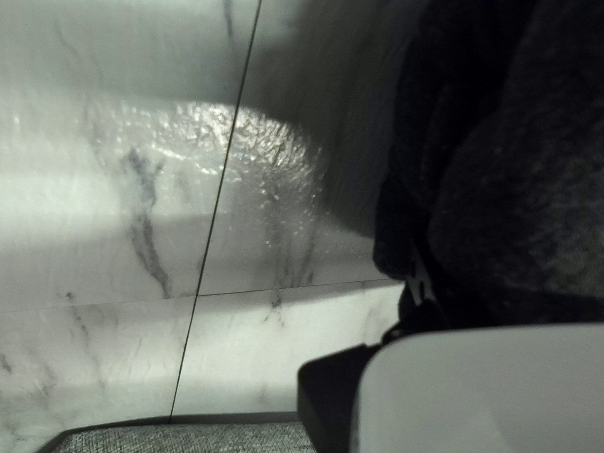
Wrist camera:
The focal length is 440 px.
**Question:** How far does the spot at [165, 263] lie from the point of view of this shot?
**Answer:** ~17 cm

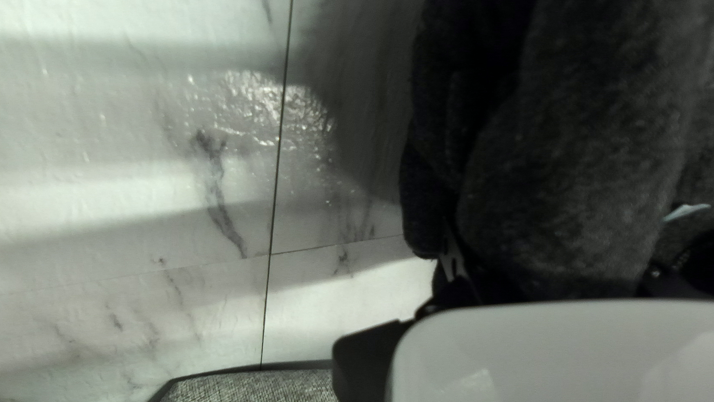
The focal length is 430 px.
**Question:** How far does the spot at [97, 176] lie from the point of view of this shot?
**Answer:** ~15 cm

